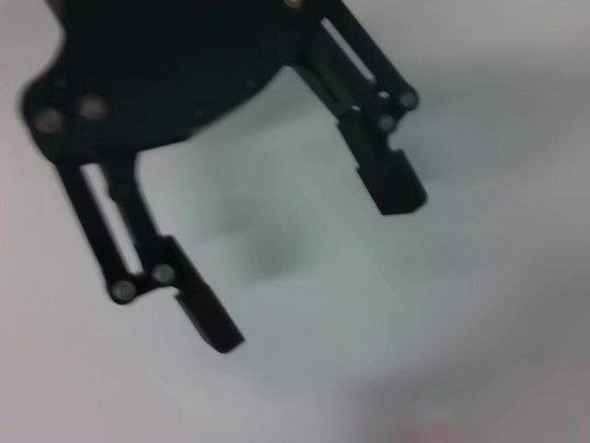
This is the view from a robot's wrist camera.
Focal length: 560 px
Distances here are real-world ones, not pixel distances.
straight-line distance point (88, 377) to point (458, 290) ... 13.7 cm
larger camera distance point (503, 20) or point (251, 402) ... point (503, 20)
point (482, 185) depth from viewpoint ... 22.3 cm
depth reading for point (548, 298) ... 20.4 cm
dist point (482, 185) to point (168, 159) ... 12.9 cm
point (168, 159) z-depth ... 23.5 cm
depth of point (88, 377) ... 20.1 cm
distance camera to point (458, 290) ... 20.6 cm
